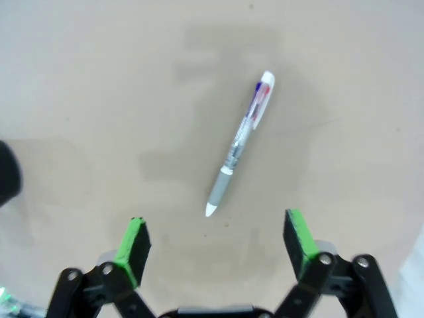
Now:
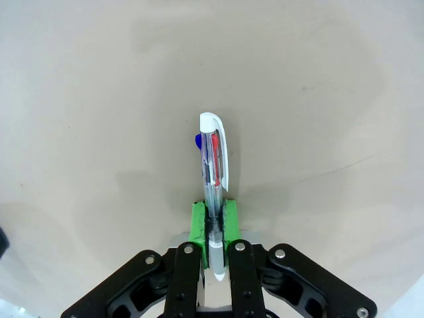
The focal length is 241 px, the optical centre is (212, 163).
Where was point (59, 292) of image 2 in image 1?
[53, 253]
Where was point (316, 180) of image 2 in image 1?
[300, 132]
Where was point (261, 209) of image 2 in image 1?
[260, 152]
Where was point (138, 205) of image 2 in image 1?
[168, 139]
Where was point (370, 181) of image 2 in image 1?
[340, 141]
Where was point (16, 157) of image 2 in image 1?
[74, 91]
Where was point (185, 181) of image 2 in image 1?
[210, 120]
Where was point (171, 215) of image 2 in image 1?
[193, 150]
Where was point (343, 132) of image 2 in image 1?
[318, 98]
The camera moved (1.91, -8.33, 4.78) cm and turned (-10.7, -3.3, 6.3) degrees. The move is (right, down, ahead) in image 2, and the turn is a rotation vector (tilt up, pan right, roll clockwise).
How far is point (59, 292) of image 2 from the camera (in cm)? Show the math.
In image 1: (53, 253)
Lens distortion: too large to triangulate
Estimated depth ~ 25.2 cm
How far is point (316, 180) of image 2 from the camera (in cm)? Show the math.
In image 1: (300, 132)
Lens distortion: too large to triangulate
Estimated depth ~ 14.0 cm
